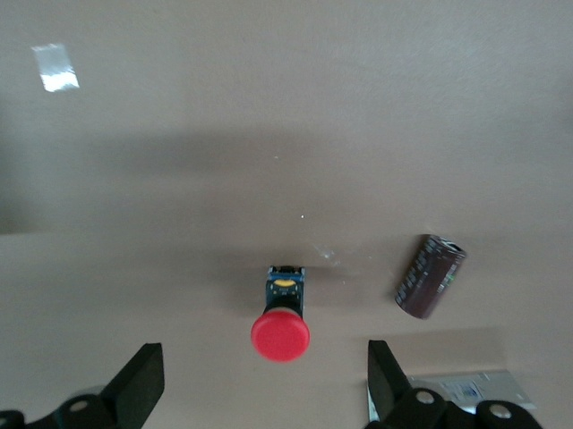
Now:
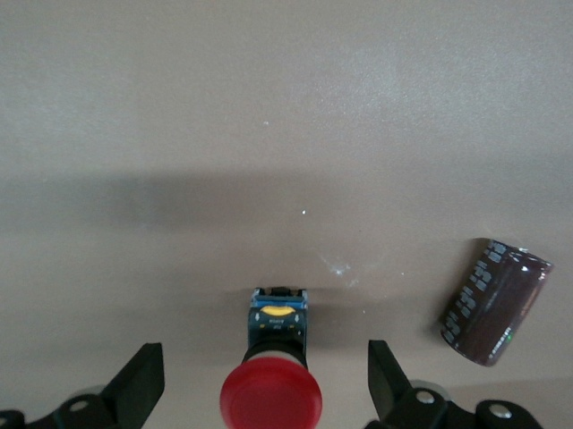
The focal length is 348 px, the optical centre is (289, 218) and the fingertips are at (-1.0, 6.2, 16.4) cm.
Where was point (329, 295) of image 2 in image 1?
[320, 271]
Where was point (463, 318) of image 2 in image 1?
[408, 288]
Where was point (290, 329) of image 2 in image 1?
[292, 295]
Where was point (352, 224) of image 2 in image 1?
[335, 225]
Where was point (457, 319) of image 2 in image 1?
[405, 288]
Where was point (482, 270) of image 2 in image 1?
[422, 256]
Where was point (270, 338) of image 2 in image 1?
[279, 300]
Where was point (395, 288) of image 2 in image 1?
[365, 267]
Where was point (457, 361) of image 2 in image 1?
[403, 316]
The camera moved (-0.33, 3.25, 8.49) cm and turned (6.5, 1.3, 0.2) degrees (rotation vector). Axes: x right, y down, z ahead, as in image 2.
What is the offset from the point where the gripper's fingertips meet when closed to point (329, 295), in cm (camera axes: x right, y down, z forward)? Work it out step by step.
Same point in image 1: (320, 271)
Lens distortion: small
Corrected for the turn = (320, 271) rotated by (-6.5, -1.3, -0.2) degrees = (313, 312)
Parallax in y = 312 − 295 = 17 px
Pixels from centre = 312 − 218 = 94 px
Depth = (focal length × move down − pixels from centre × move ahead) ÷ parallax = (348 × 3.25 − 94 × 8.49) ÷ 17 = (1131 − 798.06) ÷ 17 = 332.94 ÷ 17 = 19.6 cm
Right of the camera = (x − centre x) × depth ÷ focal length = (329 − 289) × 19.6 ÷ 348 = 2.3 cm
Down from the camera = (y − centre y) × depth ÷ focal length = (295 − 218) × 19.6 ÷ 348 = 4.3 cm
Offset = (right, down, depth) − fingertips = (2.3, 4.3, 19.6) − (-1.0, 6.2, 16.4) = (3.3, -1.9, 3.2) cm
Between the fingers? no
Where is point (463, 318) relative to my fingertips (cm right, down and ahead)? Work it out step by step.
Same point in image 1: (408, 288)
Lens distortion: small
Corrected for the turn = (408, 288) rotated by (-6.5, -1.3, -0.2) degrees = (403, 329)
Parallax in x = 403 − 463 = -60 px
Pixels from centre = 403 − 289 = 114 px
Depth = (focal length × move right − pixels from centre × move ahead) ÷ parallax = (348 × (-0.33) − 114 × 8.49) ÷ (-60) = (-114.84 − 967.86) ÷ (-60) = -1082.7 ÷ (-60) = 18.0 cm
Right of the camera = (x − centre x) × depth ÷ focal length = (463 − 289) × 18.0 ÷ 348 = 9.0 cm
Down from the camera = (y − centre y) × depth ÷ focal length = (318 − 218) × 18.0 ÷ 348 = 5.2 cm
Offset = (right, down, depth) − fingertips = (9.0, 5.2, 18.0) − (-1.0, 6.2, 16.4) = (10.0, -1.0, 1.6) cm
Between the fingers? no
